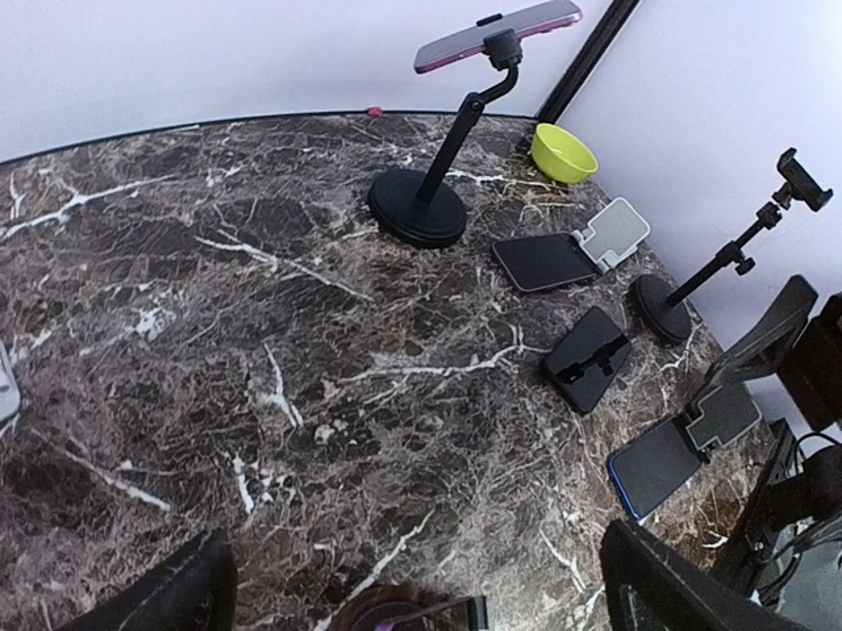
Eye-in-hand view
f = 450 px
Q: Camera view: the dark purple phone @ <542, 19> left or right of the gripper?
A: right
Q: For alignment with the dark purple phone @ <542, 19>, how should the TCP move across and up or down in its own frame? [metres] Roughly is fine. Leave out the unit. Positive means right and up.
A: [0.10, 0.18]
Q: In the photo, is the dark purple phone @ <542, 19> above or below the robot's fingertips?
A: above
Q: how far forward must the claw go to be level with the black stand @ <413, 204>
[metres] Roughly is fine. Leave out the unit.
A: 0.41
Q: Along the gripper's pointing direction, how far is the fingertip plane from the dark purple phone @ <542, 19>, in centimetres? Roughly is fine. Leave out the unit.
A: 30
